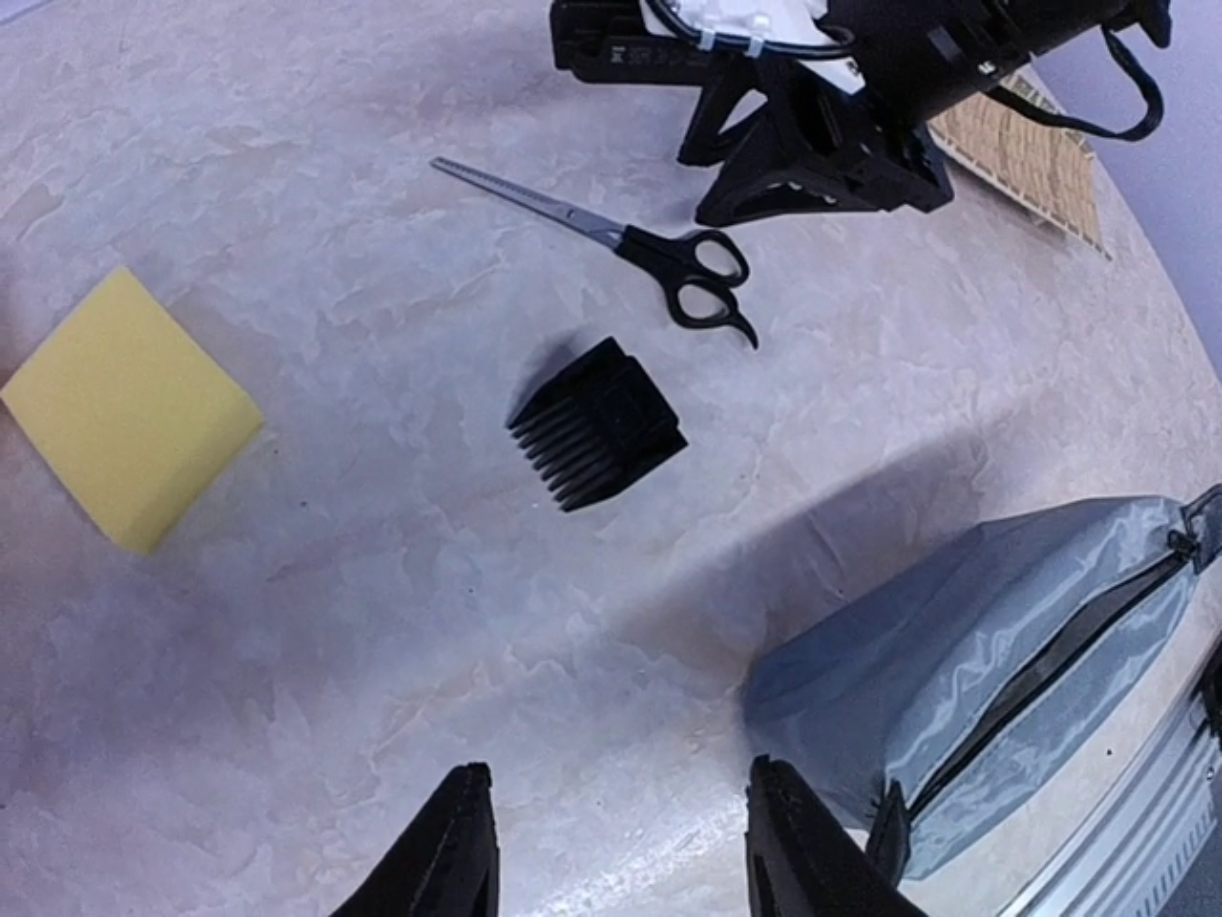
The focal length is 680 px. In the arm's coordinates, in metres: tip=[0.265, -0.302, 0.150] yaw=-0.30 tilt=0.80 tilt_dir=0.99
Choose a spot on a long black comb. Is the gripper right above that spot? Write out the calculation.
Long black comb: at (600, 425)
Going straight down, the gripper lands at: (513, 723)
Offset right in the picture ≈ 0.030 m
Offset up in the picture ≈ 0.109 m
Picture right, in the arm's axes = (cos(yaw), sin(yaw)) = (cos(-0.30), sin(-0.30)) = (0.955, -0.296)
Picture up, in the arm's axes = (-sin(yaw), cos(yaw)) = (0.296, 0.955)
Move = offset right × picture right + offset up × picture up = 0.030 × (0.955, -0.296) + 0.109 × (0.296, 0.955) = (0.061, 0.095) m
Target = tip + move = (0.265, -0.302) + (0.061, 0.095) = (0.326, -0.207) m
Length of the move = √(0.061² + 0.095²) = 0.113 m
Lined up (within 0.02 m)? 0.113 ≥ 0.02, so no
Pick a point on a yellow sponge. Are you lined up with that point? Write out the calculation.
Yellow sponge: at (128, 411)
Going straight down, the gripper lands at: (513, 723)
Offset right in the picture ≈ -0.141 m
Offset up in the picture ≈ 0.098 m
Picture right, in the arm's axes = (cos(yaw), sin(yaw)) = (cos(-0.30), sin(-0.30)) = (0.955, -0.296)
Picture up, in the arm's axes = (-sin(yaw), cos(yaw)) = (0.296, 0.955)
Move = offset right × picture right + offset up × picture up = -0.141 × (0.955, -0.296) + 0.098 × (0.296, 0.955) = (-0.106, 0.135) m
Target = tip + move = (0.265, -0.302) + (-0.106, 0.135) = (0.159, -0.167) m
Length of the move = √((-0.106)² + 0.135²) = 0.172 m
Lined up (within 0.02 m)? 0.172 ≥ 0.02, so no
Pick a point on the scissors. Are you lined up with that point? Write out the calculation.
Scissors: at (673, 262)
Going straight down, the gripper lands at: (513, 723)
Offset right in the picture ≈ 0.066 m
Offset up in the picture ≈ 0.190 m
Picture right, in the arm's axes = (cos(yaw), sin(yaw)) = (cos(-0.30), sin(-0.30)) = (0.955, -0.296)
Picture up, in the arm's axes = (-sin(yaw), cos(yaw)) = (0.296, 0.955)
Move = offset right × picture right + offset up × picture up = 0.066 × (0.955, -0.296) + 0.190 × (0.296, 0.955) = (0.119, 0.162) m
Target = tip + move = (0.265, -0.302) + (0.119, 0.162) = (0.384, -0.140) m
Length of the move = √(0.119² + 0.162²) = 0.201 m
Lined up (within 0.02 m)? 0.201 ≥ 0.02, so no
